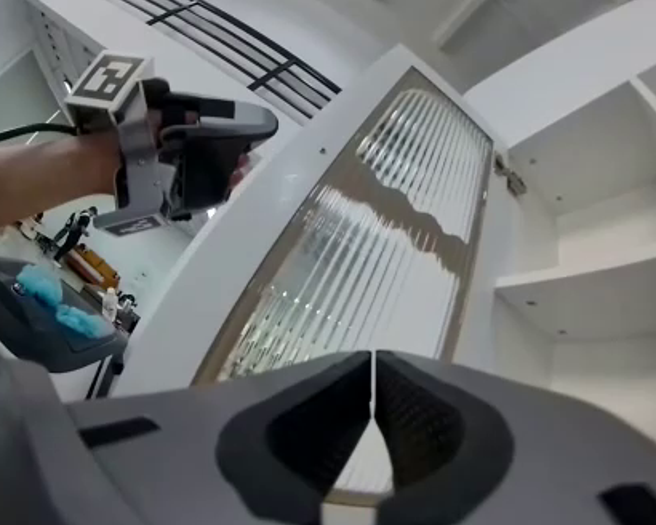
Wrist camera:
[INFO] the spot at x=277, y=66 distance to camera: 1.968 metres
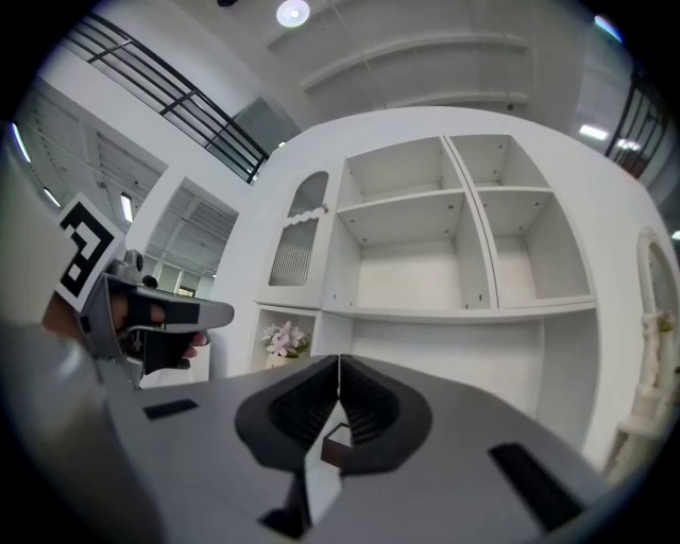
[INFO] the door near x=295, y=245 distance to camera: 0.540 metres
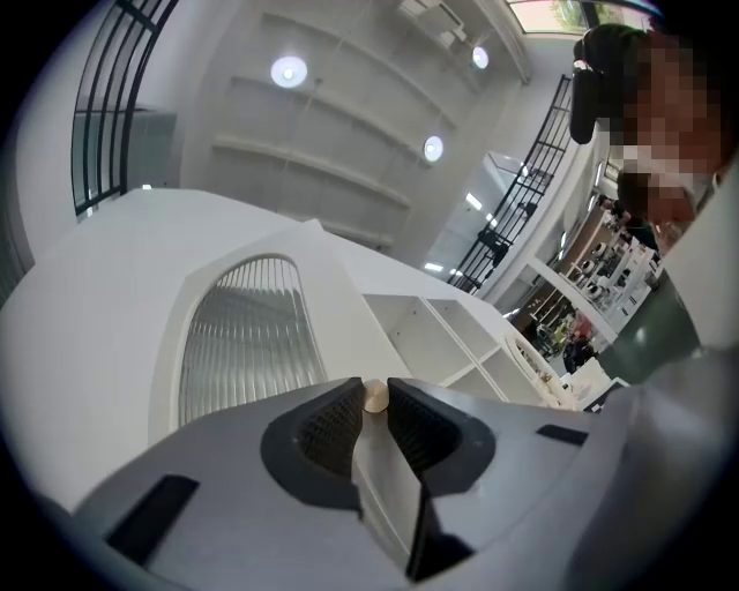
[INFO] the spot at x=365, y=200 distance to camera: 4.229 metres
